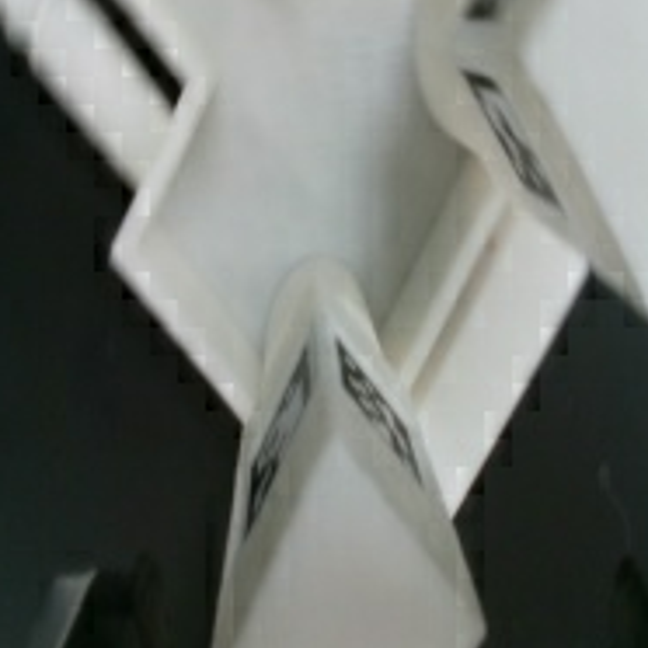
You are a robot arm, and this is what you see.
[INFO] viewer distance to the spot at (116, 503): 17.6 cm
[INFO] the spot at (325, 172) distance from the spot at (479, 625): 9.5 cm
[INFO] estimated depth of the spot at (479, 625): 8.7 cm
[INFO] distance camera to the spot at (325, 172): 16.2 cm
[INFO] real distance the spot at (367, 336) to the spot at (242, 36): 5.9 cm
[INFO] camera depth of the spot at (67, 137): 15.7 cm
